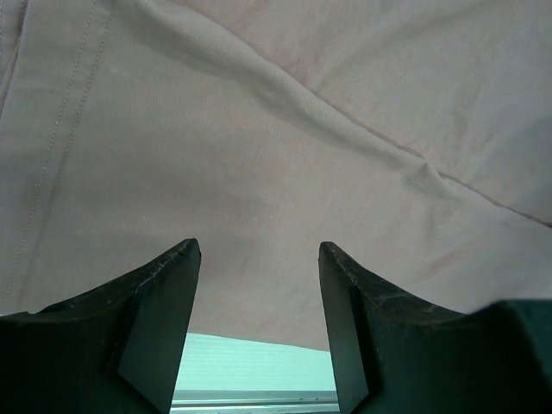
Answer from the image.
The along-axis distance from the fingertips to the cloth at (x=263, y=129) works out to 0.065 m.
